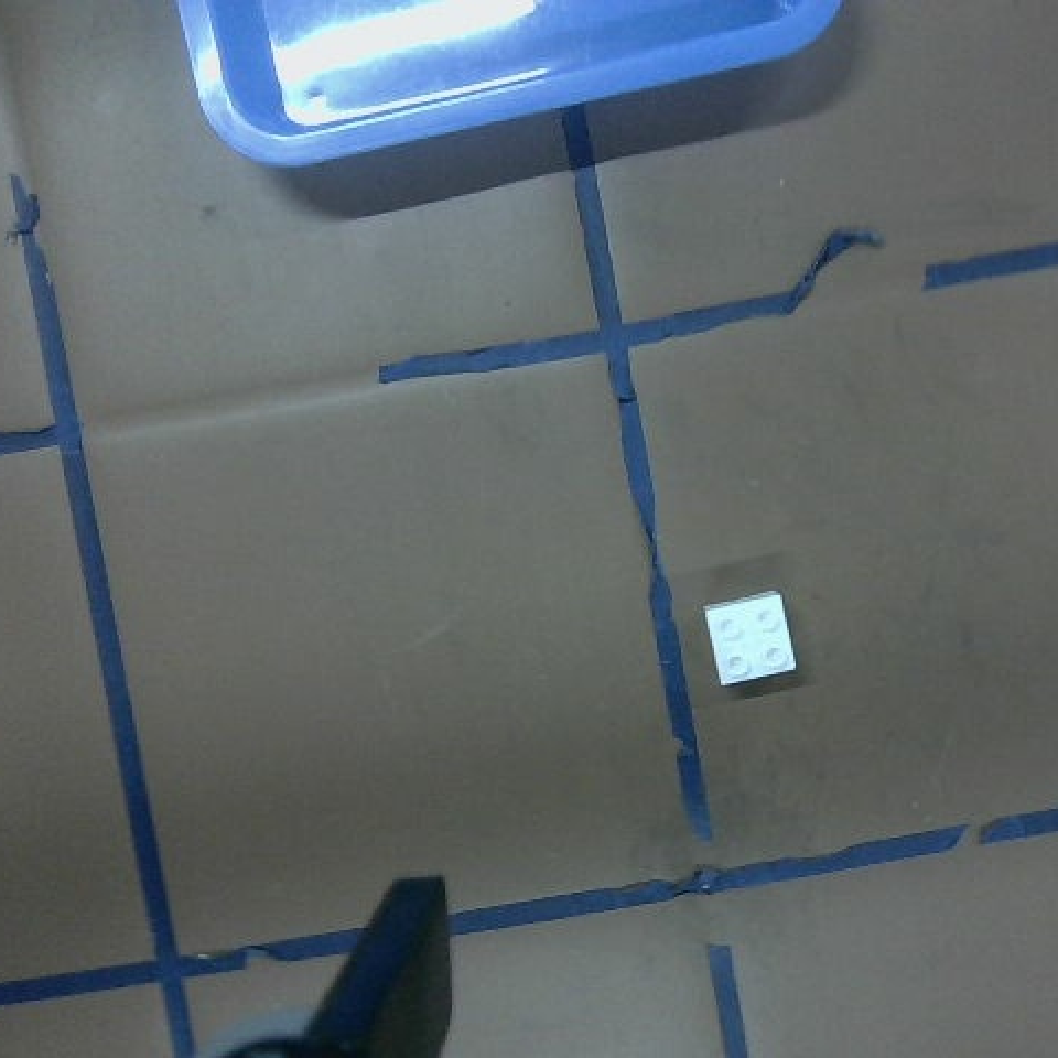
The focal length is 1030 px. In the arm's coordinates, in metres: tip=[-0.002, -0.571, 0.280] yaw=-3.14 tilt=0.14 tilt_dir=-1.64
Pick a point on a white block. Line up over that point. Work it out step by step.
White block: pixel (750, 638)
Where the gripper would land: (704, 680)
Offset right in the image: about 0.018 m
Offset up in the image: about 0.019 m
Image right, in the arm's axes = (cos(yaw), sin(yaw)) = (cos(-3.14), sin(-3.14)) = (-1.000, -0.002)
Image up, in the arm's axes = (-sin(yaw), cos(yaw)) = (0.002, -1.000)
Move = offset right * image right + offset up * image up = 0.018 * (-1.000, -0.002) + 0.019 * (0.002, -1.000) = (-0.018, -0.019) m
Goal = tip + move = (-0.002, -0.571) + (-0.018, -0.019) = (-0.020, -0.590) m
Length of the move = sqrt((-0.018)^2 + (-0.019)^2) = 0.026 m
Lined up to begin with (within 0.02 m)? 0.026 >= 0.02, so no
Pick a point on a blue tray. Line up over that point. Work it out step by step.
Blue tray: pixel (305, 82)
Where the gripper would land: (704, 680)
Offset right in the image: about -0.165 m
Offset up in the image: about 0.258 m
Image right, in the arm's axes = (cos(yaw), sin(yaw)) = (cos(-3.14), sin(-3.14)) = (-1.000, -0.002)
Image up, in the arm's axes = (-sin(yaw), cos(yaw)) = (0.002, -1.000)
Move = offset right * image right + offset up * image up = -0.165 * (-1.000, -0.002) + 0.258 * (0.002, -1.000) = (0.166, -0.258) m
Goal = tip + move = (-0.002, -0.571) + (0.166, -0.258) = (0.164, -0.829) m
Length of the move = sqrt(0.166^2 + (-0.258)^2) = 0.307 m
Lined up to begin with (within 0.02 m)? 0.307 >= 0.02, so no
